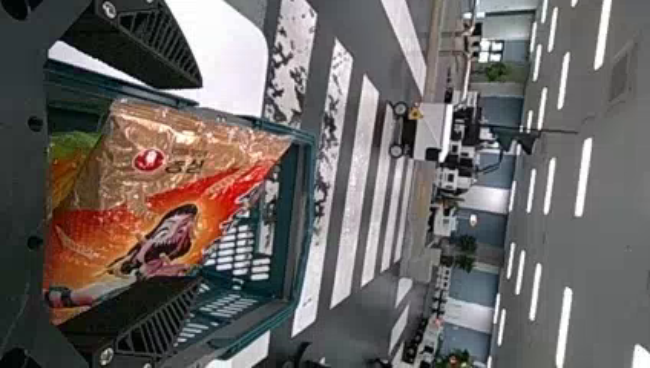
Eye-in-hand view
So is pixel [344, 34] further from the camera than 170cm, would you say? Yes.
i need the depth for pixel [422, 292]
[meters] 10.670
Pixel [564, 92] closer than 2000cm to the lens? Yes.
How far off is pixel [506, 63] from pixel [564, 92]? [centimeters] 643.2
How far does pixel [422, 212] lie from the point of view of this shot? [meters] 7.170
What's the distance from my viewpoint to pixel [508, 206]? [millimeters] 13092
